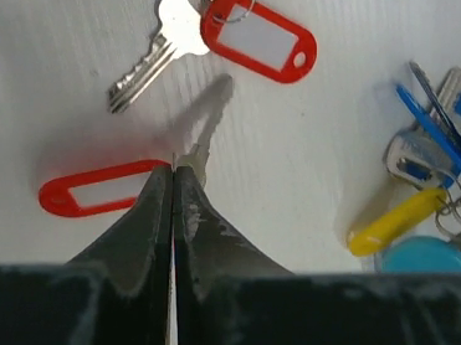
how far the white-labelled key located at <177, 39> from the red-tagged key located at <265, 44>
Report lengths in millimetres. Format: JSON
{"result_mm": 33}
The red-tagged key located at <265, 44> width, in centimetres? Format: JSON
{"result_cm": 2}
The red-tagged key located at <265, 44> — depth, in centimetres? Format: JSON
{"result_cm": 17}
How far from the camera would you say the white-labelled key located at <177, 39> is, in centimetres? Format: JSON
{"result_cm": 16}
